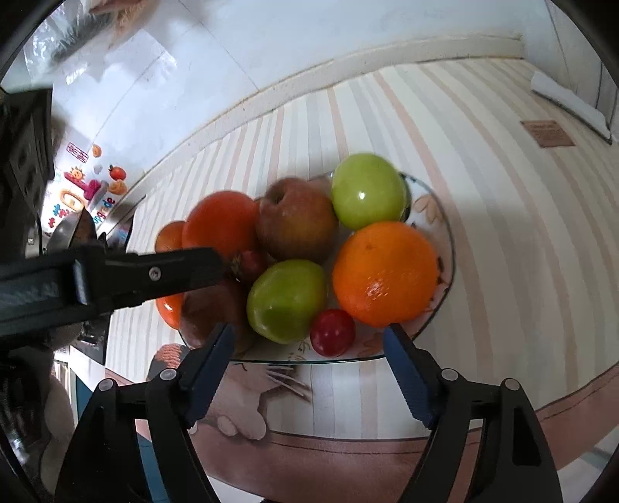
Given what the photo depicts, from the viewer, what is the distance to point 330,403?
15.6cm

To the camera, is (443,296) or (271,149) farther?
(271,149)

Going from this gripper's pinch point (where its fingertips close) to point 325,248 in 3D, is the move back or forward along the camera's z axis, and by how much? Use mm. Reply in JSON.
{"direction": "forward", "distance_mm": 41}

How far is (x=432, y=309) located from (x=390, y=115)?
0.779 ft

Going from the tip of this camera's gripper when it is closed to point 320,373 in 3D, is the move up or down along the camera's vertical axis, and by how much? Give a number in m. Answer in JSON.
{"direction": "down", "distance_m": 0.048}

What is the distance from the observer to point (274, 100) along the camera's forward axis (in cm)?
35.5

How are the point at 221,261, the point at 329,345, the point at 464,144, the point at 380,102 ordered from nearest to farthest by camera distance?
the point at 221,261 < the point at 329,345 < the point at 464,144 < the point at 380,102

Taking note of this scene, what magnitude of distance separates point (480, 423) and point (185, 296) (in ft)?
0.765

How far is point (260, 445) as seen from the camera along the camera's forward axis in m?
0.162

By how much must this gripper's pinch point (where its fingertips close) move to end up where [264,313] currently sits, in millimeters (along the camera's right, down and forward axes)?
(-28, -5, 15)

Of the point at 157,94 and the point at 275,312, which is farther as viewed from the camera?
the point at 157,94

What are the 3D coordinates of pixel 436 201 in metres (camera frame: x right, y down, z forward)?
(0.091, -0.043, 0.148)

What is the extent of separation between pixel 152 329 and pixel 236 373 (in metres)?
0.188

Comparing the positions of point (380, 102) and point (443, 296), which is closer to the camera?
point (443, 296)

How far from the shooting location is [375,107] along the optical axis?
0.844 ft

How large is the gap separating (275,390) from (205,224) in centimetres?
14.8

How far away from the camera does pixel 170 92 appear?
12.18 inches

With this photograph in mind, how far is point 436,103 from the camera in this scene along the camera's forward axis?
217 millimetres

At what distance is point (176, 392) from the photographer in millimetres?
63

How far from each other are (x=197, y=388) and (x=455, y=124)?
30.9cm

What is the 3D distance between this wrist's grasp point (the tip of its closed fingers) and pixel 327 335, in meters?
0.013

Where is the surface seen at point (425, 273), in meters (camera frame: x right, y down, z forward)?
(0.062, 0.006, 0.116)

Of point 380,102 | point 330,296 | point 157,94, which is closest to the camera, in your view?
point 330,296

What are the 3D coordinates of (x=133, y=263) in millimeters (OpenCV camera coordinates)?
(-61, 0, 68)

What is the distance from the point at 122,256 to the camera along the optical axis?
6.7cm

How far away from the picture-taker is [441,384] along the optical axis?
0.065 metres

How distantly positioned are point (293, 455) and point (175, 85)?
0.554m
